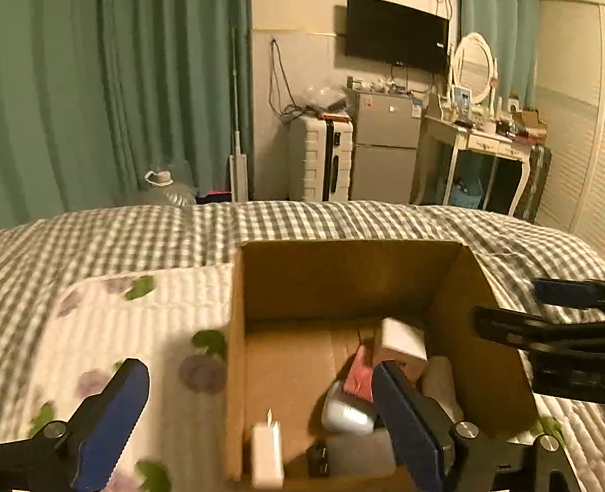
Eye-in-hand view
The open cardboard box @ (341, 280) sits 12.1 in from the camera.
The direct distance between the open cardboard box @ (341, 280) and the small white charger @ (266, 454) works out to 6.7 in.
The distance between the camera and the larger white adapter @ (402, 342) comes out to 11.3 in.
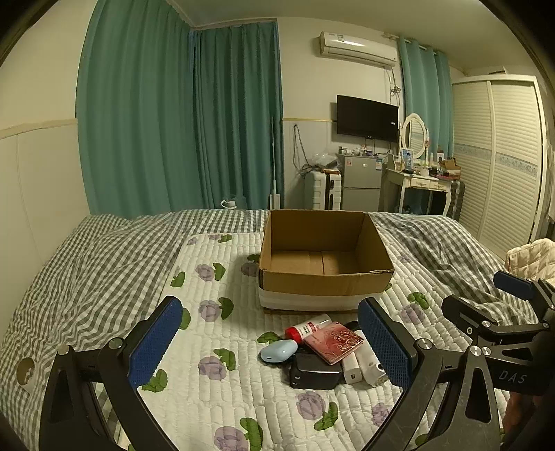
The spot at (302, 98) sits 74.0 in from the camera.
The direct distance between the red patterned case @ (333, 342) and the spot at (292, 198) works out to 84.5 in.
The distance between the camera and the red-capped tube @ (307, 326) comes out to 12.7 in.
